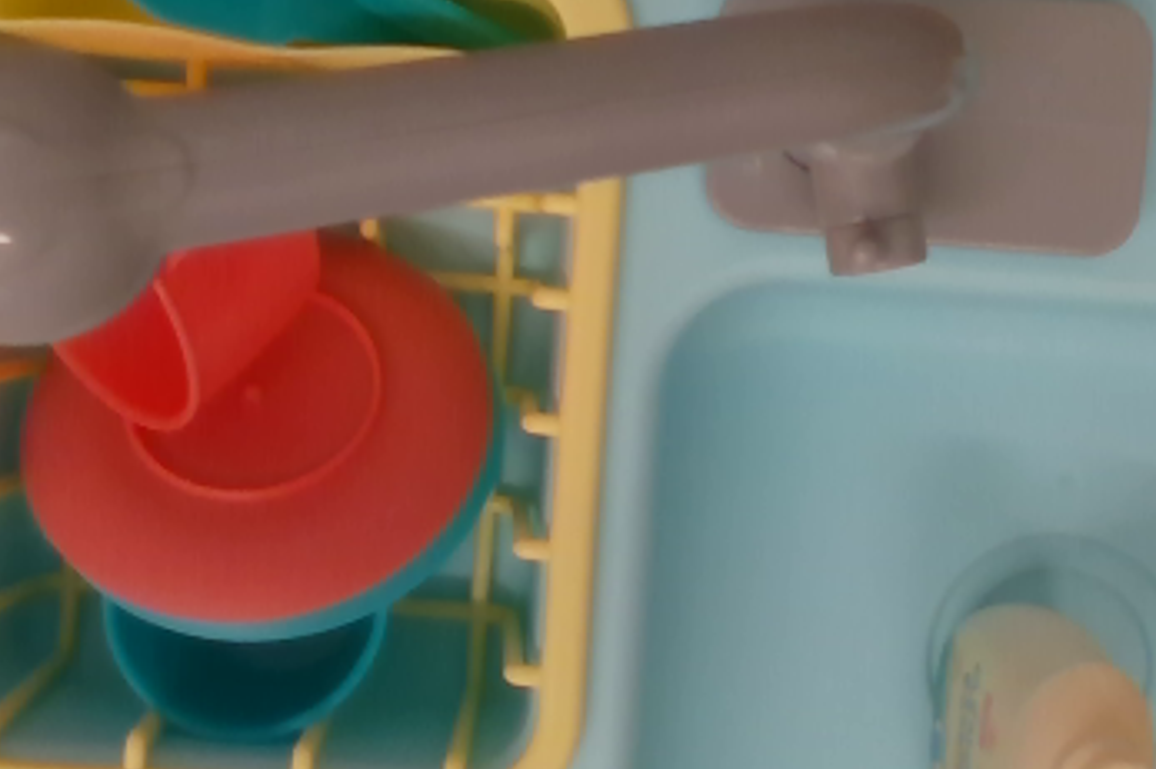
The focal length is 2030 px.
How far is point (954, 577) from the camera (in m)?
0.47
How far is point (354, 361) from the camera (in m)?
0.43
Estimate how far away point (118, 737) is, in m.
0.42
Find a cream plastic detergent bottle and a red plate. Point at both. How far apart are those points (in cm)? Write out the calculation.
Cream plastic detergent bottle: pixel (1044, 760), depth ~ 38.6 cm
Red plate: pixel (261, 514), depth ~ 40.7 cm
Difference in the image plane ~ 15.7 cm
Depth difference = 40.7 - 38.6 = 2.1 cm
Straight-line distance = sqrt(difference in the image plane**2 + depth difference**2) = sqrt(15.7**2 + 2.1**2) = 15.8 cm
